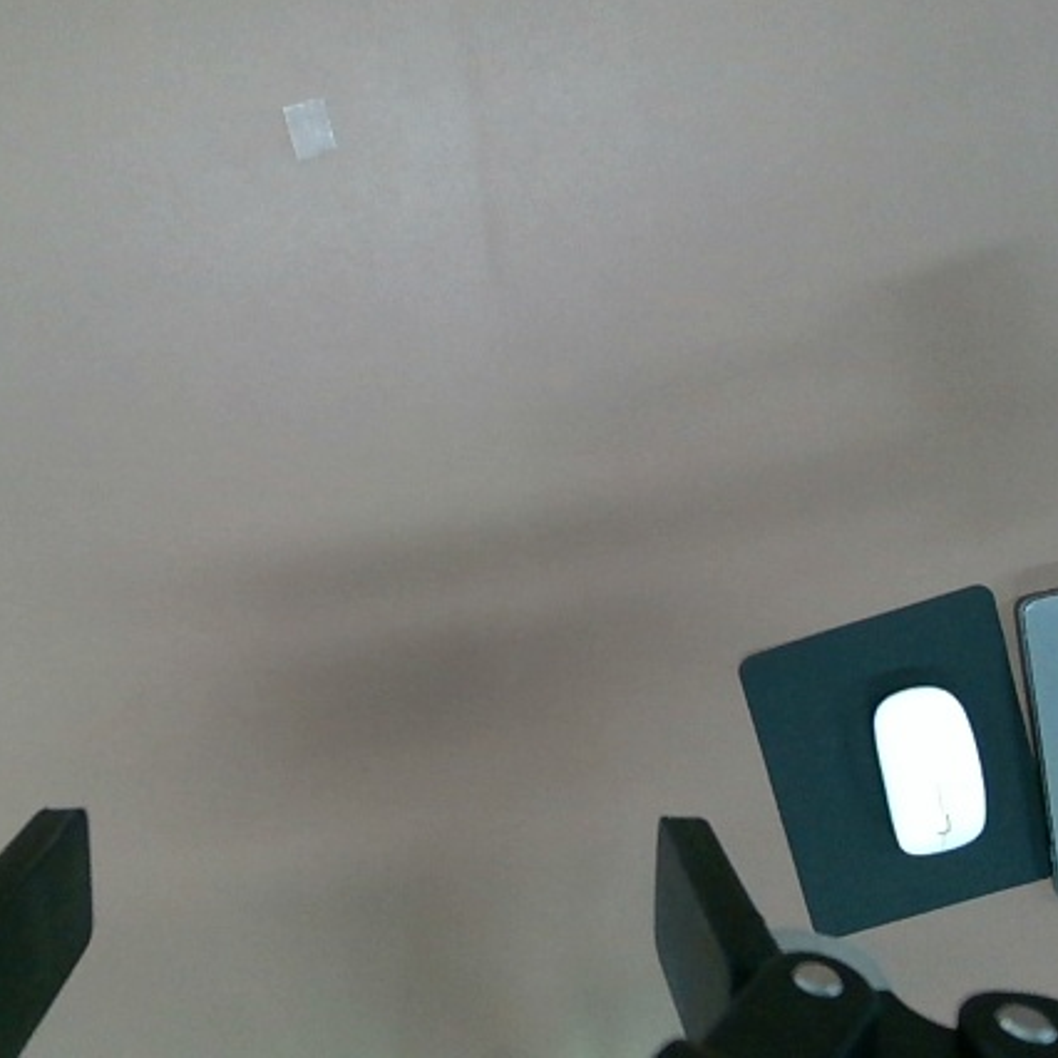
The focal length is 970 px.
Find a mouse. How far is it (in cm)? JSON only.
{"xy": [930, 758], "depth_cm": 59.0}
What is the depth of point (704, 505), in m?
0.579
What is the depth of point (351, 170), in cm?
55.1
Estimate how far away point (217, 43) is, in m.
0.541
